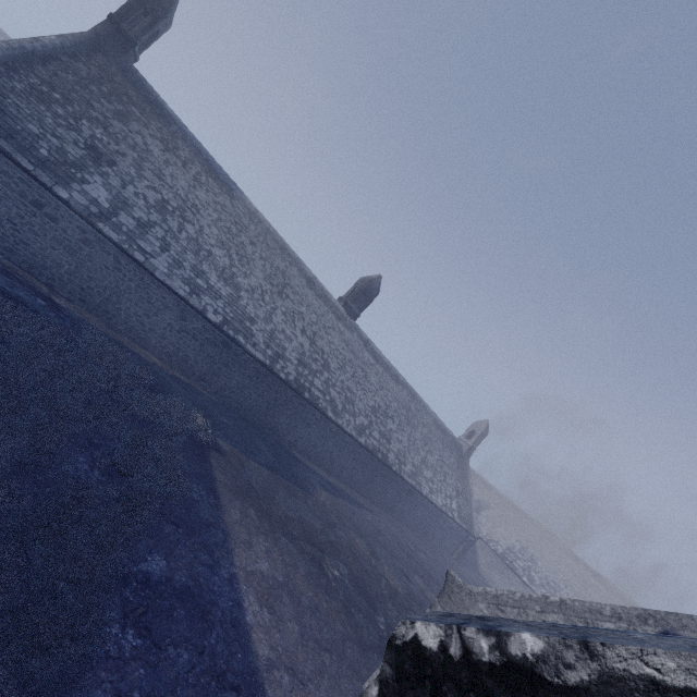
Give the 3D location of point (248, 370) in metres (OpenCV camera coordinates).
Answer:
(-5.10, 1.14, 17.83)

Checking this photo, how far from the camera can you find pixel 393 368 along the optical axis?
3075 centimetres

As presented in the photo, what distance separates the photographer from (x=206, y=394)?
16.8m

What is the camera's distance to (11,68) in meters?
12.3

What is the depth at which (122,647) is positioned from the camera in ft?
16.1

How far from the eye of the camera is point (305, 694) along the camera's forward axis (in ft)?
22.0

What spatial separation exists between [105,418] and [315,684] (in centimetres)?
741

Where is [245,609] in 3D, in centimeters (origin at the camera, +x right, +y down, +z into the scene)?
(-216, 548, 732)

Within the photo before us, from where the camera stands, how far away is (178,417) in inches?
461

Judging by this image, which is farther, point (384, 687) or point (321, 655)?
point (321, 655)

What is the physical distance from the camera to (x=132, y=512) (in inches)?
266

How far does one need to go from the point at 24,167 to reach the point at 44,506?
40.0 feet

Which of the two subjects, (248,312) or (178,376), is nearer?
(178,376)

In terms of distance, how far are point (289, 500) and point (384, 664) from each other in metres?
13.1

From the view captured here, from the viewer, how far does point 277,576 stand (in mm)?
9117

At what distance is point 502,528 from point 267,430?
37.7m

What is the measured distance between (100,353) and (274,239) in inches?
555

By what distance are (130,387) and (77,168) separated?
903cm

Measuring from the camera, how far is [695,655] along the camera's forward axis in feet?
4.83

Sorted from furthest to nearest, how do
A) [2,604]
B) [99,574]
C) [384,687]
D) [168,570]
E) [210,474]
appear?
[210,474]
[168,570]
[99,574]
[2,604]
[384,687]

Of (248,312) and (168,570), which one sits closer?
(168,570)

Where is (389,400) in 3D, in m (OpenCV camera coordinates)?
(3.32, 4.20, 28.30)

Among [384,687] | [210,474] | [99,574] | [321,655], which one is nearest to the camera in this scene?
[384,687]
